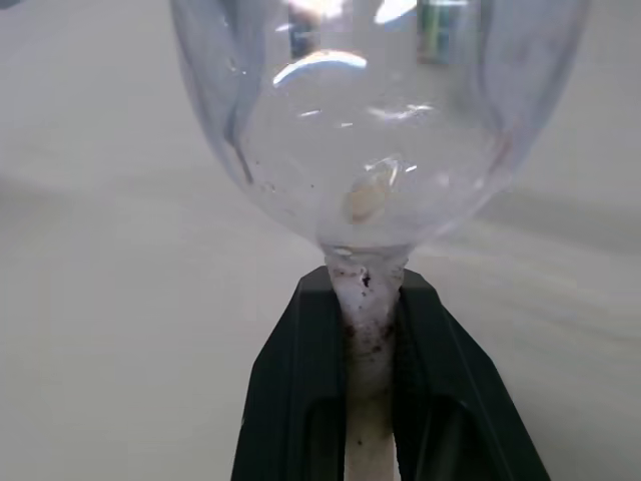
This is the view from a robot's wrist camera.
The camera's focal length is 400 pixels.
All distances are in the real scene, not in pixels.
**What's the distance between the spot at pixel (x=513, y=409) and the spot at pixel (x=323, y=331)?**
Approximately 0.032 metres.

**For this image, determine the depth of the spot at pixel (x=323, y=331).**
Approximately 0.066 metres.

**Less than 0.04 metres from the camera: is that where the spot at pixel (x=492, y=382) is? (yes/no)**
No.

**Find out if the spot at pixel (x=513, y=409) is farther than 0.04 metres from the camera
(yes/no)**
Yes.

